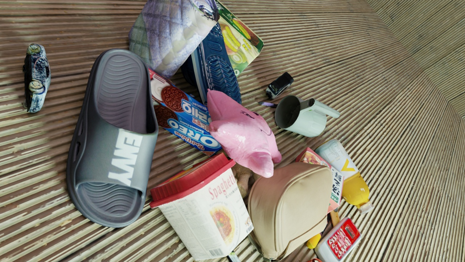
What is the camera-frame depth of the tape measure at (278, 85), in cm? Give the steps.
Edges: (267, 95), (290, 75)
Real size parallel to the image plane: about 7.9 cm
Size in pixels = sqrt((290 - 267)^2 + (95 - 75)^2) = 30 px
Focal length: about 330 px
Distance from the camera = focal length * real size / size in pixels = 330 * 7.9 / 30 = 86.9 cm
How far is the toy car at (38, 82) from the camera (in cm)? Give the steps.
Edges: (35, 43), (38, 111)
Real size parallel to the image plane: about 9.5 cm
Size in pixels = sqrt((38 - 35)^2 + (111 - 43)^2) = 68 px
Distance from the camera = focal length * real size / size in pixels = 330 * 9.5 / 68 = 46.1 cm
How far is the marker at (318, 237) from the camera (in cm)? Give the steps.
Edges: (331, 217), (308, 248)
Real size parallel to the image plane: about 7.9 cm
Size in pixels = sqrt((331 - 308)^2 + (248 - 217)^2) = 39 px
Distance from the camera = focal length * real size / size in pixels = 330 * 7.9 / 39 = 66.8 cm
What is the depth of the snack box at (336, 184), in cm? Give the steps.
Edges: (304, 149), (339, 205)
Real size parallel to the image plane: about 14.6 cm
Size in pixels = sqrt((339 - 304)^2 + (205 - 149)^2) = 66 px
Distance from the camera = focal length * real size / size in pixels = 330 * 14.6 / 66 = 73.0 cm
